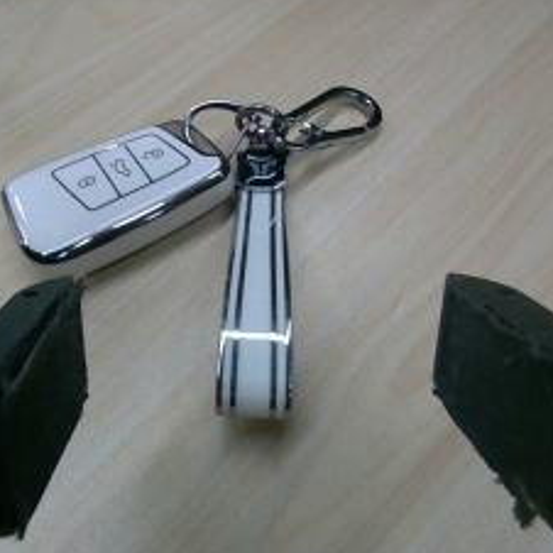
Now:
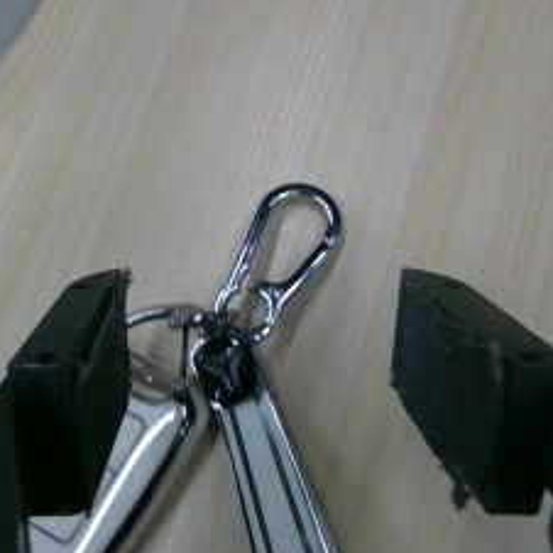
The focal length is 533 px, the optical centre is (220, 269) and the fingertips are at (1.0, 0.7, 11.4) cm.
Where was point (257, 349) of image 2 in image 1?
[287, 170]
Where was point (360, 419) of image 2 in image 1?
[340, 241]
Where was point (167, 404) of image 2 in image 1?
[213, 159]
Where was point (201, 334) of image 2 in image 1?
[252, 141]
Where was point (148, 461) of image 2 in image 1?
[181, 183]
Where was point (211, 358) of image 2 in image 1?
[252, 157]
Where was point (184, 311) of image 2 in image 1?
[250, 119]
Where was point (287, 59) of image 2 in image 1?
[384, 32]
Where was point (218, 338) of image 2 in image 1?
[262, 149]
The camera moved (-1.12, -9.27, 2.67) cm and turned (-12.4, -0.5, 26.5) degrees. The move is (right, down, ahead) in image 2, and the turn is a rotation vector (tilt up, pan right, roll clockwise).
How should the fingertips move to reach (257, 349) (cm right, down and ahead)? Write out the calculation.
In image 1: (287, 170)
Lens distortion: small
Without the rotation = (287, 170) rotated by (12.4, 0.5, -26.5) degrees = (214, 25)
Shift in y = 25 − 349 = -324 px
Pixels from centre = 25 − 269 = -244 px
Depth = (focal length × move down − pixels from centre × move ahead) / shift = (533 × (-9.27) − (-244) × 2.67) / (-324) = (-4940.91 − (-651.48)) / (-324) = -4289.43 / (-324) = 13.2 cm
Right of the camera = (x − centre x) × depth / focal length = (257 − 220) × 13.2 / 533 = 0.9 cm
Down from the camera = (y − centre y) × depth / focal length = (349 − 269) × 13.2 / 533 = 2.0 cm
Offset = (right, down, depth) − fingertips = (0.9, 2.0, 13.2) − (1.0, 0.7, 11.4) = (-0.1, 1.3, 1.8) cm
Between the fingers? maybe
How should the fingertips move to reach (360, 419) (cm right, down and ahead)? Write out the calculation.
In image 1: (340, 241)
Lens distortion: small
Without the rotation = (340, 241) rotated by (12.4, 0.5, -26.5) degrees = (297, 71)
Shift in y = 71 − 419 = -348 px
Pixels from centre = 71 − 269 = -198 px
Depth = (focal length × move down − pixels from centre × move ahead) / shift = (533 × (-9.27) − (-198) × 2.67) / (-348) = (-4940.91 − (-528.66)) / (-348) = -4412.25 / (-348) = 12.7 cm
Right of the camera = (x − centre x) × depth / focal length = (360 − 220) × 12.7 / 533 = 3.3 cm
Down from the camera = (y − centre y) × depth / focal length = (419 − 269) × 12.7 / 533 = 3.6 cm
Offset = (right, down, depth) − fingertips = (3.3, 3.6, 12.7) − (1.0, 0.7, 11.4) = (2.3, 2.9, 1.3) cm
Between the fingers? no
